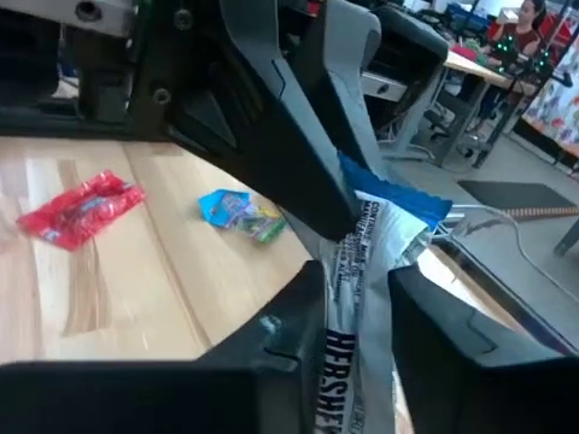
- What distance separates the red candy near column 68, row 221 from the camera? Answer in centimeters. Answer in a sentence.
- The red candy near column 68, row 221 sits about 35.1 centimetres away.
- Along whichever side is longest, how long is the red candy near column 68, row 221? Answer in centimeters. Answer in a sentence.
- It's about 10.4 centimetres long.
